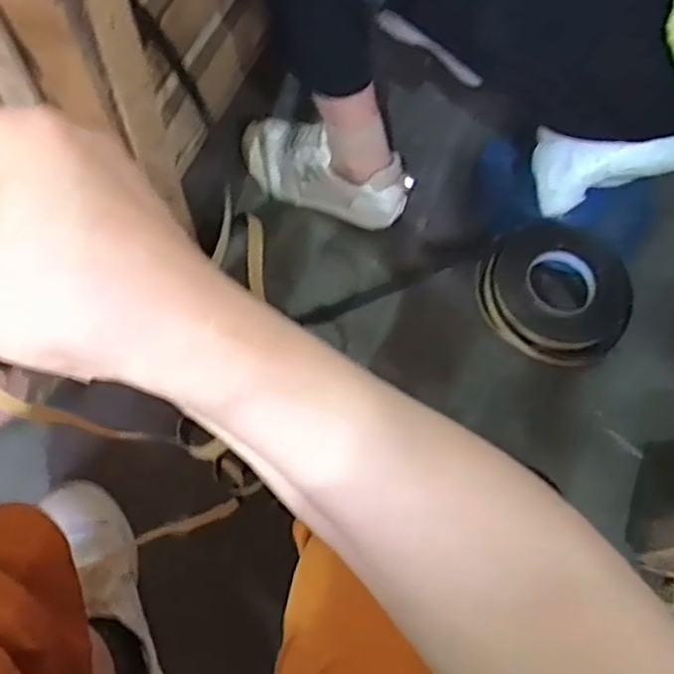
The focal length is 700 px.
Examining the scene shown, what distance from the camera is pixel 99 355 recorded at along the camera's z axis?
0.18 metres

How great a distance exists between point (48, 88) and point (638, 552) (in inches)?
26.21

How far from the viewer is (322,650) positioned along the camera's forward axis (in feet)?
1.05

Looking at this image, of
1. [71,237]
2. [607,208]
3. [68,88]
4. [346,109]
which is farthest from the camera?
[607,208]

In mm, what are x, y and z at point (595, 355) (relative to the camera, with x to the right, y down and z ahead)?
(289, 21, 785)

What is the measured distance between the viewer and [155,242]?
185 millimetres

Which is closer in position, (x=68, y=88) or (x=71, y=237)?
(x=71, y=237)

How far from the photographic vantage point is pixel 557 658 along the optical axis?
0.22 m

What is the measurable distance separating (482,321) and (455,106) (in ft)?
1.01

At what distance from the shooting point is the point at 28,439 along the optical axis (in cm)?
75.8

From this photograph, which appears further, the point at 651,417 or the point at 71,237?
the point at 651,417

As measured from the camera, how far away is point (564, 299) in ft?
2.67

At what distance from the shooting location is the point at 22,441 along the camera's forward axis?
0.75 meters

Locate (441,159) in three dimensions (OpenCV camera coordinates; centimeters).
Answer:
(13.6, -23.1, 91.5)

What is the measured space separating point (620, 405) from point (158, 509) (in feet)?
1.74

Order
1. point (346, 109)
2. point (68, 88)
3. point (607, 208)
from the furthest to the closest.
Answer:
point (607, 208) → point (346, 109) → point (68, 88)

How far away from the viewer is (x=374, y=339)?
2.667 ft

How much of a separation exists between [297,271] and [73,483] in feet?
1.10

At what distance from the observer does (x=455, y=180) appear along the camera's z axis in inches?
35.26

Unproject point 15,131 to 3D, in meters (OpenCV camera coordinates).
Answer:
(-0.086, -0.055, 0.188)

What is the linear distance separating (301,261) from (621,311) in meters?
0.37

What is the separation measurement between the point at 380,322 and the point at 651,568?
380 mm

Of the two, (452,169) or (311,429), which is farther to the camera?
(452,169)
